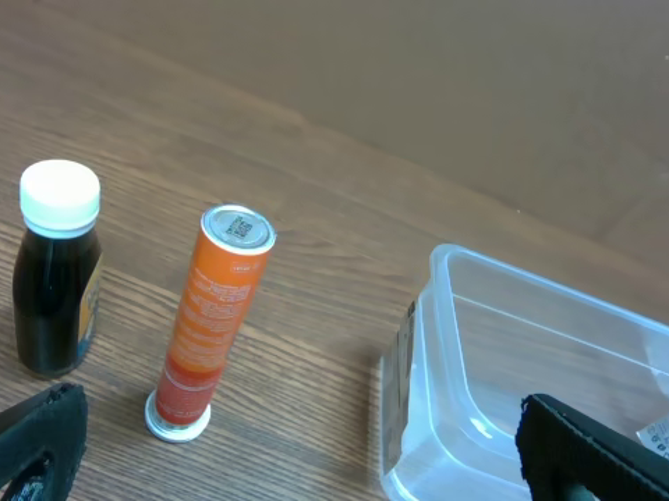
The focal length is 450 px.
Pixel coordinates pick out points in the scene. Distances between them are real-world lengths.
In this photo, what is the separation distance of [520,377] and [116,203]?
1.149 ft

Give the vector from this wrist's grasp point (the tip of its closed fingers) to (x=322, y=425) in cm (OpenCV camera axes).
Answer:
(0.0, 7.1, 17.8)

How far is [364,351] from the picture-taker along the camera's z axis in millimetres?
331

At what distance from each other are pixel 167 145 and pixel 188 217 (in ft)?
0.362

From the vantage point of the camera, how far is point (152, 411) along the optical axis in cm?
22.8

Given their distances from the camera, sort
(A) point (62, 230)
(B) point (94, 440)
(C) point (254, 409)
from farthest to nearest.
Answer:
(C) point (254, 409) > (B) point (94, 440) > (A) point (62, 230)

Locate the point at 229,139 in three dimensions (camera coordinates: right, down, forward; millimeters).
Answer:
(-115, -120, 485)

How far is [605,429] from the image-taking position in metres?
0.078

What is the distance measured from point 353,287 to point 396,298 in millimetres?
40

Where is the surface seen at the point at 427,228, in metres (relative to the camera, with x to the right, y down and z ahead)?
(0.100, -0.024, 0.504)

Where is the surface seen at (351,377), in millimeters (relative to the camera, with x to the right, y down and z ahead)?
(11, 86, 308)

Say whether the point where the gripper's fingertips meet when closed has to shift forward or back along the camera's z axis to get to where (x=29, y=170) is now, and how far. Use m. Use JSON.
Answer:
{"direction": "forward", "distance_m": 0.071}

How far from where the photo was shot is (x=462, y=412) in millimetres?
206

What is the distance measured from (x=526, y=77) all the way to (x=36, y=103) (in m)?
0.526

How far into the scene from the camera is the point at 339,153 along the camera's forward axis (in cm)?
56.1

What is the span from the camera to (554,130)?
57.6cm

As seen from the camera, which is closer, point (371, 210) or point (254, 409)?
point (254, 409)

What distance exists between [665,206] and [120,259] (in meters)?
0.656

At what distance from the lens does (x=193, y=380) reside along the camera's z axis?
0.197 meters

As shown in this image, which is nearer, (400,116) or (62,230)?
(62,230)

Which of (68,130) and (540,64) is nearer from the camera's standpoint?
(68,130)

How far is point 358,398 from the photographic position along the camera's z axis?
0.976 ft

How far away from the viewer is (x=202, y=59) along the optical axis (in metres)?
0.583

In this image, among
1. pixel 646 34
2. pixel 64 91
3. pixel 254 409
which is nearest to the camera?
pixel 254 409

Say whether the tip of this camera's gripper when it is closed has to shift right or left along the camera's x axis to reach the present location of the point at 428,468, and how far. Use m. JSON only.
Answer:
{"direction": "right", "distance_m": 0.056}

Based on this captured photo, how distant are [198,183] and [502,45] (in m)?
0.381

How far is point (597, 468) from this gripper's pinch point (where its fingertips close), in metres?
0.054
